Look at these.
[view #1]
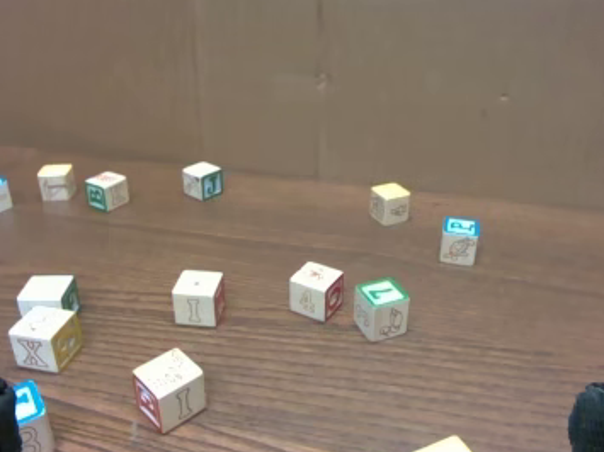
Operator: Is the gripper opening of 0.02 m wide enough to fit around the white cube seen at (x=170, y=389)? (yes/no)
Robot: no
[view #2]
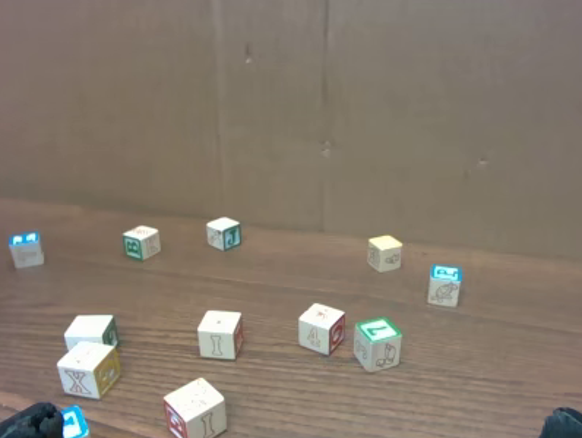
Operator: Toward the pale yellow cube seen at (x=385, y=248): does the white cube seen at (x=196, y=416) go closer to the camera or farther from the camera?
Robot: farther
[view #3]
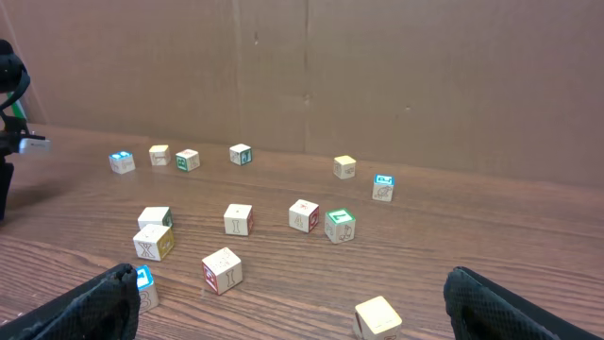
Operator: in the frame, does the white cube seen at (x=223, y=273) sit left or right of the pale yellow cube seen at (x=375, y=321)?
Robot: left
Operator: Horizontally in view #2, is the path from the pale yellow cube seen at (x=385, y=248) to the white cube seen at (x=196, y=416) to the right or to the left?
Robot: left
